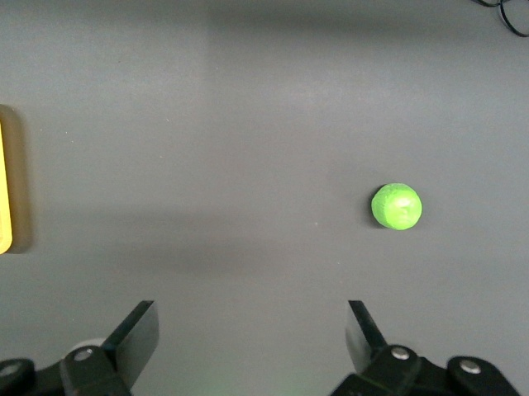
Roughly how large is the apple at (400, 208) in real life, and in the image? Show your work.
True size ≈ 7.6 cm
Opposite edges: (376, 193), (417, 220)
Size in the image = √((417 - 376)² + (220 - 193)²) = 49 px
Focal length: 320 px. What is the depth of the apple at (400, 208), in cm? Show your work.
Distance from the camera = focal length · true size / size in the image = 320 · 7.6 / 49 = 49.6 cm
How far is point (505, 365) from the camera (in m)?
0.623
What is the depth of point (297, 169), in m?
0.548
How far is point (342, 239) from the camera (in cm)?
57.3
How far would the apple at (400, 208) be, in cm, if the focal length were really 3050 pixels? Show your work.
Distance from the camera = focal length · true size / size in the image = 3050 · 7.6 / 49 = 473.1 cm
